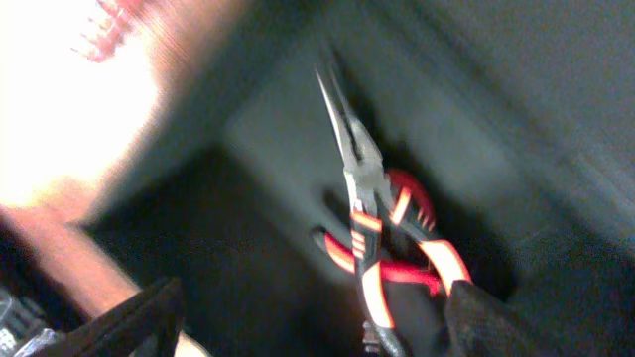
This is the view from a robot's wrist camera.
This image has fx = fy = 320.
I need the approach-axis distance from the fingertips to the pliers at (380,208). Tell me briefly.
Roughly 7.7 cm ahead of the tips.
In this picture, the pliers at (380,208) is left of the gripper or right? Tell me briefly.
I'm going with right.
